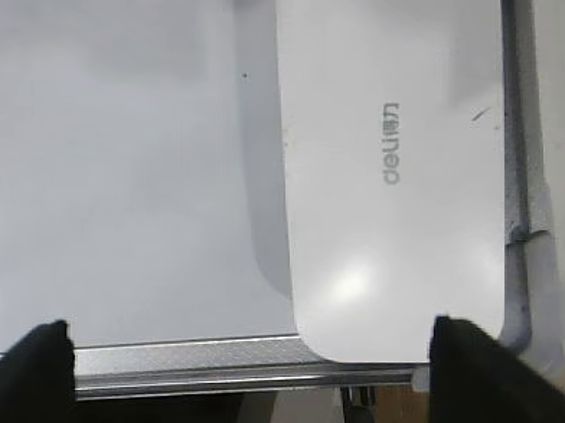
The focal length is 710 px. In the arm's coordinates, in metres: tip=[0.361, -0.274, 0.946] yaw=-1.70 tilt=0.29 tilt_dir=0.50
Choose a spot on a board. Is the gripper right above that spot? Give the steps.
Board: at (79, 115)
Going straight down, the gripper lands at: (294, 240)
Error right in the picture ≈ -0.081 m
Error up in the picture ≈ 0.035 m
Picture right, in the arm's axes = (cos(yaw), sin(yaw)) = (cos(-1.70), sin(-1.70)) = (-0.129, -0.992)
Picture up, in the arm's axes = (-sin(yaw), cos(yaw)) = (0.992, -0.129)
Move = error right × picture right + error up × picture up = -0.081 × (-0.129, -0.992) + 0.035 × (0.992, -0.129) = (0.045, 0.076) m
New position = tip + move = (0.361, -0.274) + (0.045, 0.076) = (0.406, -0.198) m
Length of the move = √(0.045² + 0.076²) = 0.088 m
Lined up (within 0.02 m)? 0.088 ≥ 0.02, so no
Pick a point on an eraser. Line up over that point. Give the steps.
Eraser: at (395, 131)
Going straight down, the gripper lands at: (294, 240)
Error right in the picture ≈ 0.029 m
Error up in the picture ≈ 0.033 m
Picture right, in the arm's axes = (cos(yaw), sin(yaw)) = (cos(-1.70), sin(-1.70)) = (-0.129, -0.992)
Picture up, in the arm's axes = (-sin(yaw), cos(yaw)) = (0.992, -0.129)
Move = error right × picture right + error up × picture up = 0.029 × (-0.129, -0.992) + 0.033 × (0.992, -0.129) = (0.029, -0.033) m
New position = tip + move = (0.361, -0.274) + (0.029, -0.033) = (0.390, -0.307) m
Length of the move = √(0.029² + (-0.033)²) = 0.044 m
Lined up to begin with (within 0.02 m)? 0.044 ≥ 0.02, so no
